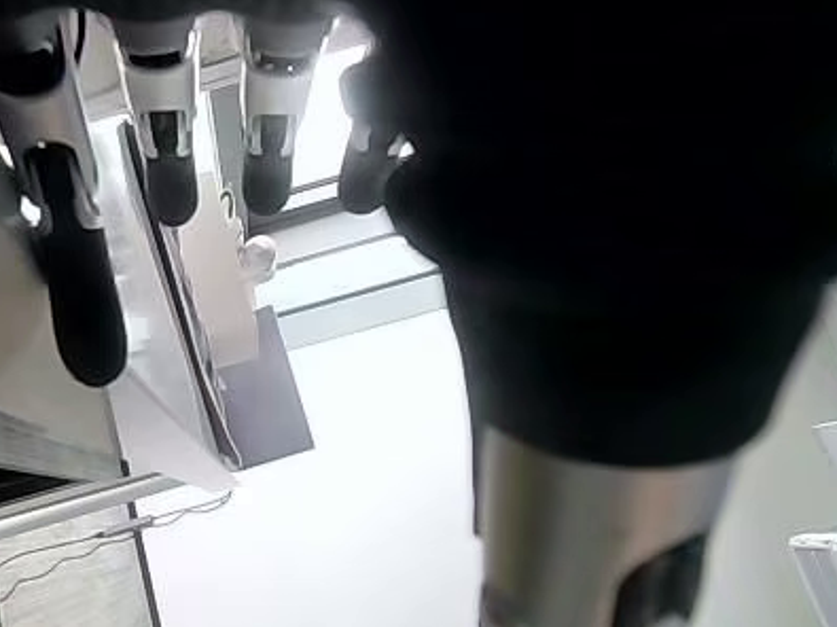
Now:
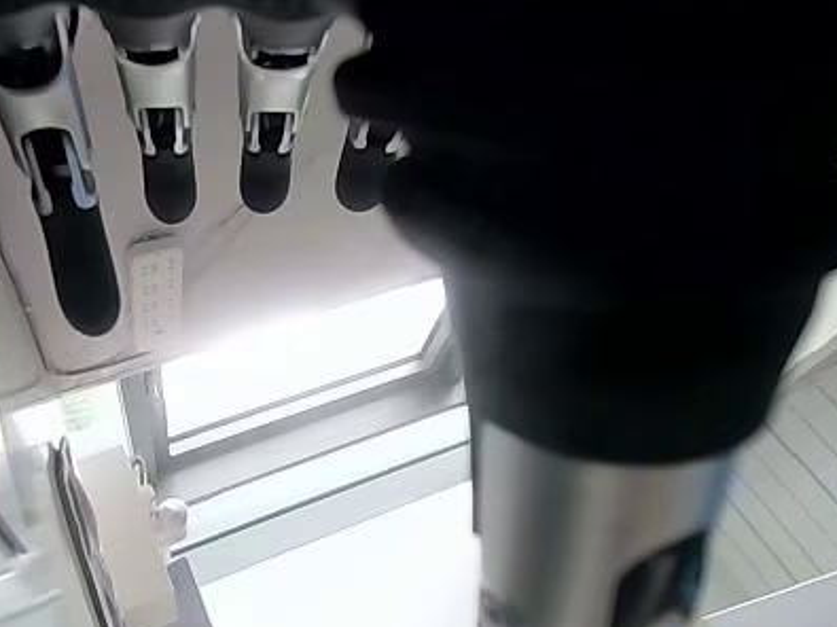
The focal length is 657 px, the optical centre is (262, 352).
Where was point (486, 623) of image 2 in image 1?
on the gripper
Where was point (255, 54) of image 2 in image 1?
on the gripper
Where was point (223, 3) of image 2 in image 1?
on the gripper
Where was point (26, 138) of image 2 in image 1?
on the gripper
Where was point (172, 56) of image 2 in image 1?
on the gripper
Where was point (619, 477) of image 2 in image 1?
on the gripper
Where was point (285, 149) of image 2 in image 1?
on the gripper
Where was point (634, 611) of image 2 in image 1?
on the gripper
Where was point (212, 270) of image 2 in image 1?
out of view
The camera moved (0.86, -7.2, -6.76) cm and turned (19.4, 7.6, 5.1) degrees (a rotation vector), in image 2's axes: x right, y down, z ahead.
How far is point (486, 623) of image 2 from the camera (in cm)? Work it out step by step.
Match in image 1: it moves with the camera, so can't triangulate
Depth by eye: about 7.7 cm
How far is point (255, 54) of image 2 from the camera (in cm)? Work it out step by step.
Match in image 1: it moves with the camera, so can't triangulate
Depth by eye: about 13.5 cm
